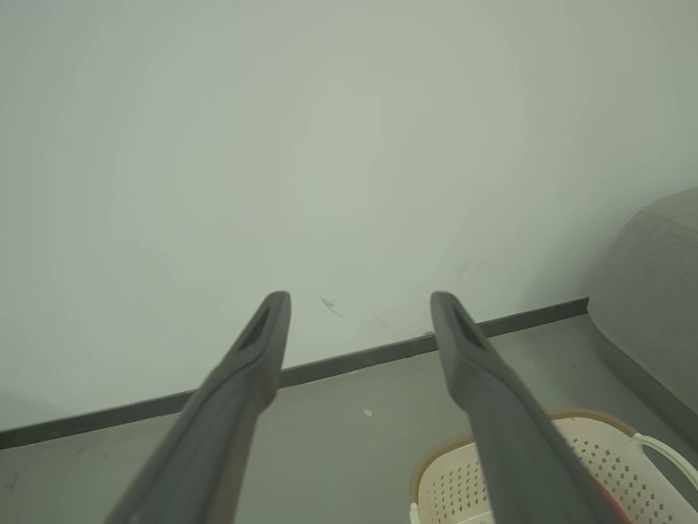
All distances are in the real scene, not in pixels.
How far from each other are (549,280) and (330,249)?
0.464m

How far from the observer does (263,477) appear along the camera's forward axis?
0.574 m

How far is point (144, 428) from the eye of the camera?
2.250 ft

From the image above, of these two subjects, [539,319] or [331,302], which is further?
[539,319]

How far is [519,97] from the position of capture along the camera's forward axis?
517mm

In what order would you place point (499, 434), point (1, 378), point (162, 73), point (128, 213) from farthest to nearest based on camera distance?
point (1, 378) > point (128, 213) > point (162, 73) > point (499, 434)

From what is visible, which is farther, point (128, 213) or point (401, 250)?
point (401, 250)

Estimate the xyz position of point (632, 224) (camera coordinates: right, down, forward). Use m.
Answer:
(0.434, -0.057, 0.512)

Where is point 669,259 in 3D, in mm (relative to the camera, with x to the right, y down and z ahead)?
(432, -3, 447)

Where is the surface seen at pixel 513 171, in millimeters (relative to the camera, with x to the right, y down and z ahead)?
(276, -152, 578)

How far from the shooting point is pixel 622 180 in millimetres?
619

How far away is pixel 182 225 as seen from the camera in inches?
21.24

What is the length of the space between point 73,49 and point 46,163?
0.152 metres

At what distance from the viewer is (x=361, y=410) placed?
0.655 m

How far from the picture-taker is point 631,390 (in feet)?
1.972

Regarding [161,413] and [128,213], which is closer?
[128,213]

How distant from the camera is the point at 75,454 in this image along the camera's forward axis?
0.651m

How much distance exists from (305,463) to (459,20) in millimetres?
701

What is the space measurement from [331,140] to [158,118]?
0.228m

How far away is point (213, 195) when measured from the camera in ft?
1.721

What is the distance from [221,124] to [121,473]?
0.596m

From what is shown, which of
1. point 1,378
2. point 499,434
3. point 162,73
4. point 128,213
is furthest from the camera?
point 1,378

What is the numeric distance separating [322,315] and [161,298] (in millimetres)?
269
